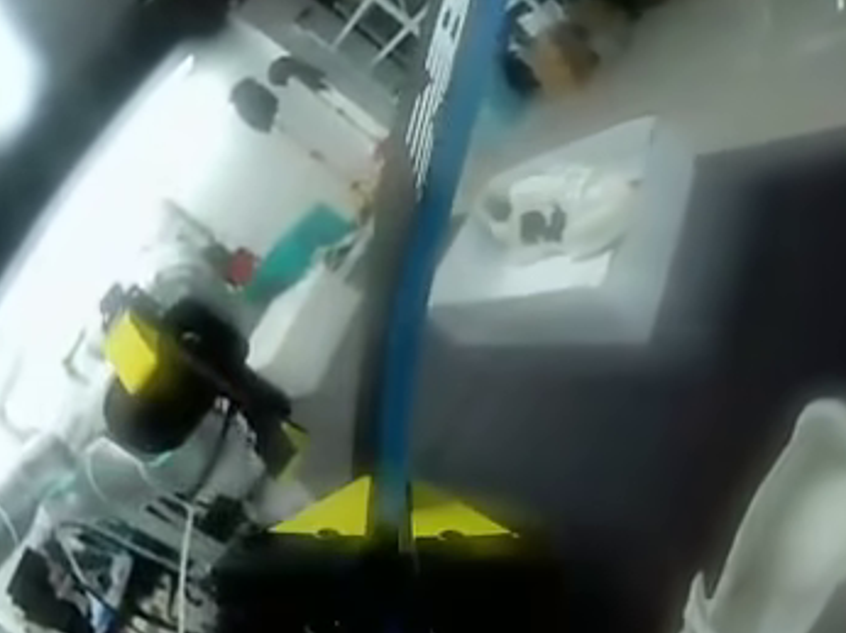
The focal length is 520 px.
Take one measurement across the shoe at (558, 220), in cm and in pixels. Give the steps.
True span ≈ 12.4 cm
Edges: (556, 170), (560, 255)
Span in the image = √((560 - 556)² + (255 - 170)²) = 85 px
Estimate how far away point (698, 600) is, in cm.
18.4
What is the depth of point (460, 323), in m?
0.740
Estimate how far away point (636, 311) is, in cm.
50.3
